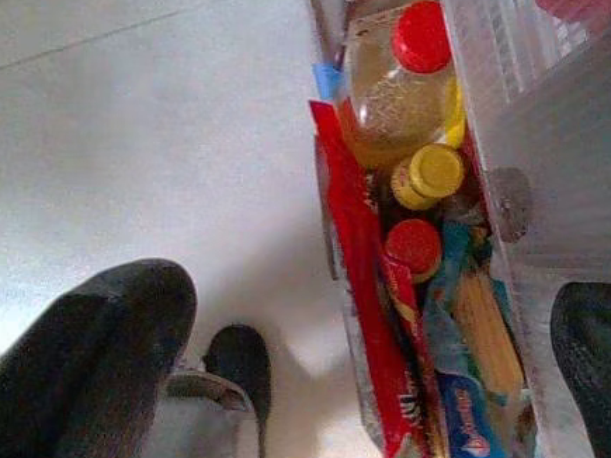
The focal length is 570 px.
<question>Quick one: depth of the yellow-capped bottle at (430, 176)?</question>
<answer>36.4 cm</answer>
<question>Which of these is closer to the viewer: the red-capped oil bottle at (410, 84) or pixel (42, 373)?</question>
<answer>Pixel (42, 373)</answer>
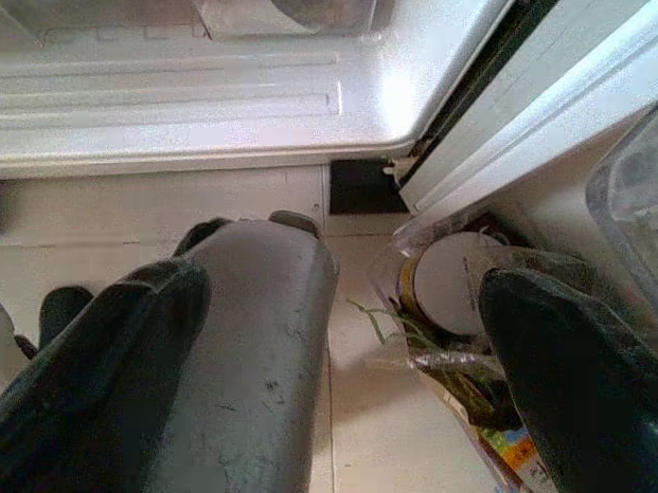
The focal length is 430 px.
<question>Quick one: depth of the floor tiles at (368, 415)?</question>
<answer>56.6 cm</answer>
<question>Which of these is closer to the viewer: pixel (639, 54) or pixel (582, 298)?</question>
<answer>Pixel (582, 298)</answer>
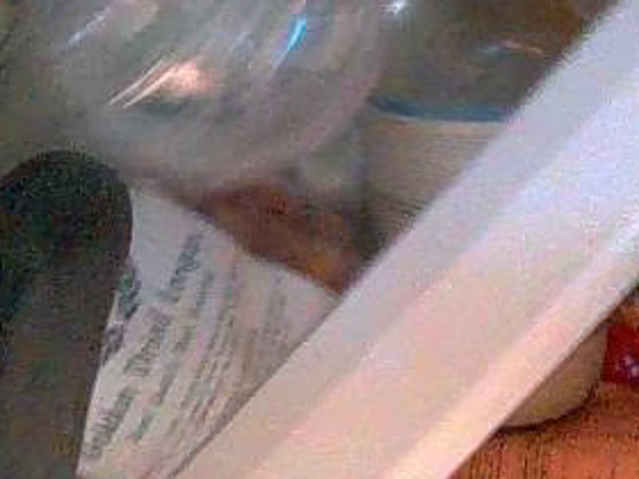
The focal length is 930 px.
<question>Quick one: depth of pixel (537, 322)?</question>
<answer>11.3 cm</answer>
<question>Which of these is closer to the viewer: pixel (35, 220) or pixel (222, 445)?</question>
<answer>Pixel (35, 220)</answer>
